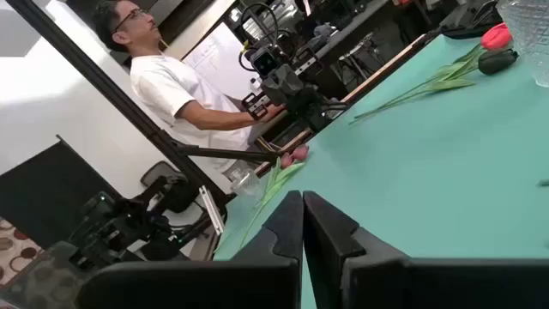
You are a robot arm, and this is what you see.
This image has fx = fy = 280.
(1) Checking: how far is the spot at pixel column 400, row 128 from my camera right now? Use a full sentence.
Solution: The depth of the spot at pixel column 400, row 128 is 493 millimetres.
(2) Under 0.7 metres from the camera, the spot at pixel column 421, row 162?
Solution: yep
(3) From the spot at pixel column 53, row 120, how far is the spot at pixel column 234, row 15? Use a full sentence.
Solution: From the spot at pixel column 53, row 120 to the spot at pixel column 234, row 15 it is 2262 millimetres.
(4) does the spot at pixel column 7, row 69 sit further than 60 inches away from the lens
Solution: yep
